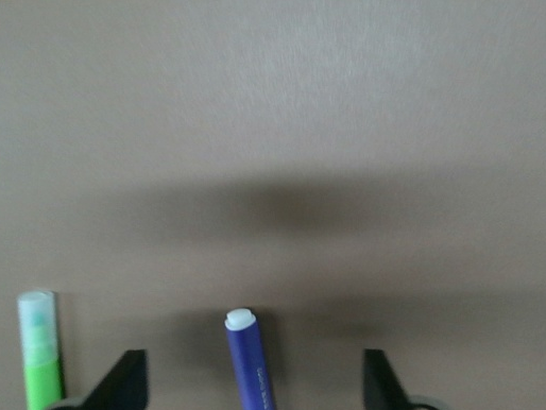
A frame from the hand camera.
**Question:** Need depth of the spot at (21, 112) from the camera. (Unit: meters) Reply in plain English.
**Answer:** Seen from the camera, the spot at (21, 112) lies at a depth of 0.197 meters.

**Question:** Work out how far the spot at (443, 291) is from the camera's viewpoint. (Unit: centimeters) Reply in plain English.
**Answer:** Relative to the camera, the spot at (443, 291) sits at a depth of 19.3 centimeters.

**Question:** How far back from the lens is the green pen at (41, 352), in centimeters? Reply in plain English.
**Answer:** The estimated depth of the green pen at (41, 352) from the camera is 21.0 centimeters.

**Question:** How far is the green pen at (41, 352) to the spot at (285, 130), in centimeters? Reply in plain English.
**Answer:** Going straight from the green pen at (41, 352) to the spot at (285, 130) covers 16.7 centimeters.

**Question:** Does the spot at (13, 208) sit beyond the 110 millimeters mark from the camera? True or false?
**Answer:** true

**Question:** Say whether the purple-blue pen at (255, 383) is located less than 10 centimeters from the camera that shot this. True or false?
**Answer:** false

